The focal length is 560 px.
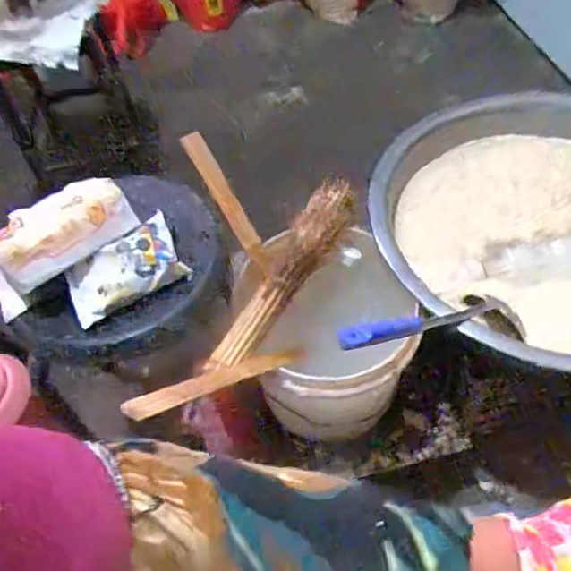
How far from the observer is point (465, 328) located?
69.8 cm

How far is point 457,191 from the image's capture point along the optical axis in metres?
0.93

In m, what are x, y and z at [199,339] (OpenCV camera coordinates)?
(-0.105, 0.066, 0.683)

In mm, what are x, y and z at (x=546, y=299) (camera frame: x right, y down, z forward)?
(372, 20, 798)

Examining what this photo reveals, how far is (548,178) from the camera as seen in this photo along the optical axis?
0.91 m

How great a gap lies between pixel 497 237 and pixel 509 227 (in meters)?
0.03

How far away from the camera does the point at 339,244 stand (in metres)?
0.81

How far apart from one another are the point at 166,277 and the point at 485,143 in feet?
2.02

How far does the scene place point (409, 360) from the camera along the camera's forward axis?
71.4 cm

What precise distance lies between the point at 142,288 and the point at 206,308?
8.0 cm

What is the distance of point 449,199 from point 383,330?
0.42 metres

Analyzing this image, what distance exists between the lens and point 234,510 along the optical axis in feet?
1.00

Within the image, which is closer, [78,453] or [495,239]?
[78,453]

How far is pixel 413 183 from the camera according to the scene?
943 mm

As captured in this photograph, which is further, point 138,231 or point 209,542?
point 138,231

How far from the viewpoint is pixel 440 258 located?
2.788ft

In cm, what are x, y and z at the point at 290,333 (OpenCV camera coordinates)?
(0.7, 6.9, 81.0)

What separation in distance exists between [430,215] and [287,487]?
25.95 inches

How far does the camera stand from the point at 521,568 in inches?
14.30

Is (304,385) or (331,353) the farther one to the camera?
(331,353)

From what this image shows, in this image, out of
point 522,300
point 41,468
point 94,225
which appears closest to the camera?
point 41,468

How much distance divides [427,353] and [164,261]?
1.142 feet

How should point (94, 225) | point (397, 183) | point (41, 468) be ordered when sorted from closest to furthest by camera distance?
point (41, 468), point (94, 225), point (397, 183)
